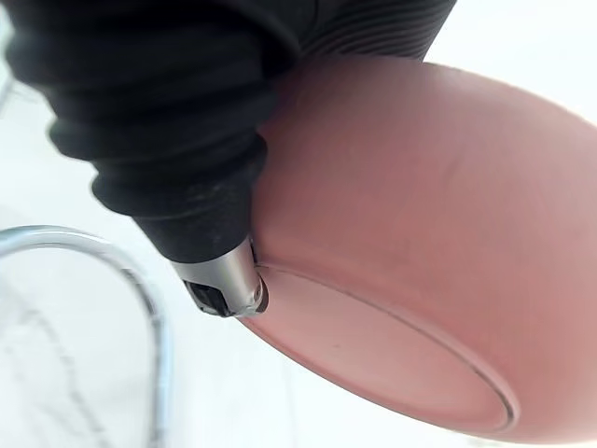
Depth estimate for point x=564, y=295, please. I'd estimate 6.2 centimeters.
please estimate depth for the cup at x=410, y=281 Roughly 6.6 centimeters from the viewpoint.
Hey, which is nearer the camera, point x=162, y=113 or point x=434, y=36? Point x=162, y=113 is nearer.
